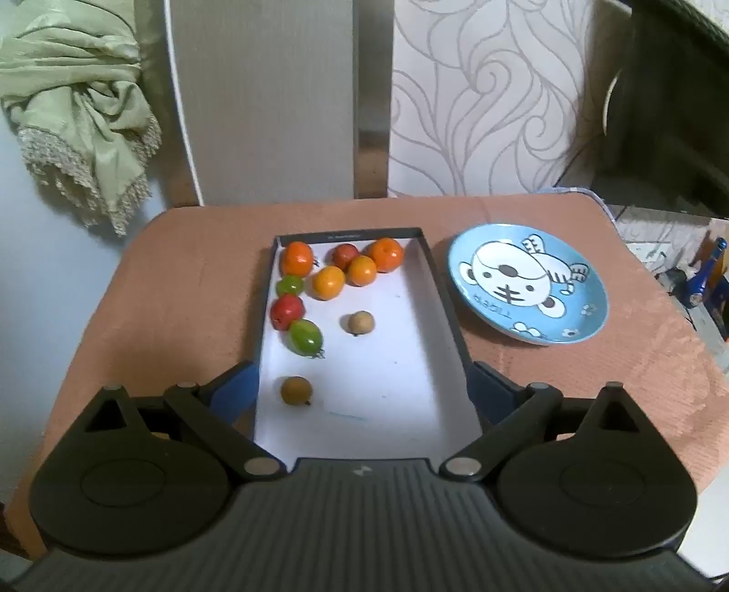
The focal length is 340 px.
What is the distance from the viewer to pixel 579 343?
32.2 cm

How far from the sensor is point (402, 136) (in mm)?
579

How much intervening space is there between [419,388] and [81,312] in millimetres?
620

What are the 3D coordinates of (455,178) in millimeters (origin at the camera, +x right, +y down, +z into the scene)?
(186, -219, 650)

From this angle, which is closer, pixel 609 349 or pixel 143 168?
pixel 609 349

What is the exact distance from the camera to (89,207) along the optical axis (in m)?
0.376

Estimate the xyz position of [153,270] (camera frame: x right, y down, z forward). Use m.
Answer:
(-0.291, -0.022, 0.407)

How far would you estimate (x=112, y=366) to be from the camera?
0.289m

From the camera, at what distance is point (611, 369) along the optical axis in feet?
0.965

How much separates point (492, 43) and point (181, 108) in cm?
54.2

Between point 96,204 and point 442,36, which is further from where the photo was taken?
point 442,36

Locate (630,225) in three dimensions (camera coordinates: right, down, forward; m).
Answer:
(0.809, -0.184, 0.788)

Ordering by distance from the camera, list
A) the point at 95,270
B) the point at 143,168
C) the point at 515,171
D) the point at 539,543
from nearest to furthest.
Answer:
1. the point at 539,543
2. the point at 143,168
3. the point at 95,270
4. the point at 515,171

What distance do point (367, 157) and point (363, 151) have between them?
14mm

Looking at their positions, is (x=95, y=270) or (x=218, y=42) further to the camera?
(x=95, y=270)

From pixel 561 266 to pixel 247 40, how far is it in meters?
0.550

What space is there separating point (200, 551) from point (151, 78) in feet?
1.928

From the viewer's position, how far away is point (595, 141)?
0.572 m

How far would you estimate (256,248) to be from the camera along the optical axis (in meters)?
0.439

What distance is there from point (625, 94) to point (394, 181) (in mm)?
526

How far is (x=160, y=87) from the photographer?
0.394 m

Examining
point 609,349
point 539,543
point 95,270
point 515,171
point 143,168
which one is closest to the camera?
point 539,543

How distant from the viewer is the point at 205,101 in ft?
1.432
